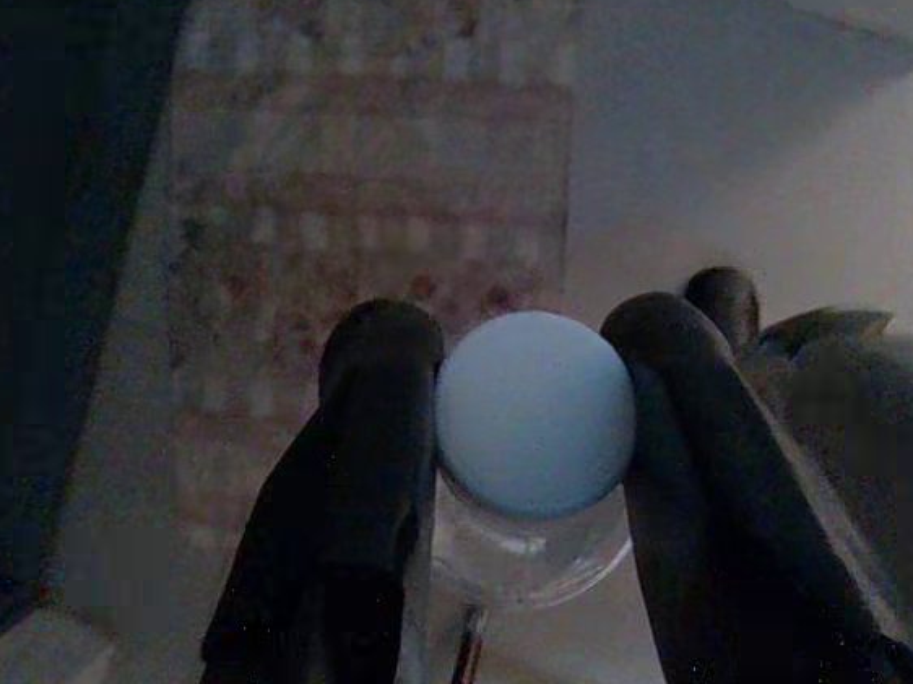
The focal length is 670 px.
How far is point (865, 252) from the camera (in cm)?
59.8
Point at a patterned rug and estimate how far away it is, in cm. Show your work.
Location: (371, 135)
Opposite edges: (173, 233), (564, 239)
Apparent size = sqrt((564 - 173)**2 + (239 - 233)**2) = 391 px
Real size ~ 39.8 cm
Distance from the camera = focal length * real size / apparent size = 670 * 39.8 / 391 = 68.2 cm
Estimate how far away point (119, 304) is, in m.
0.70
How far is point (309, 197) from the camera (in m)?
0.66
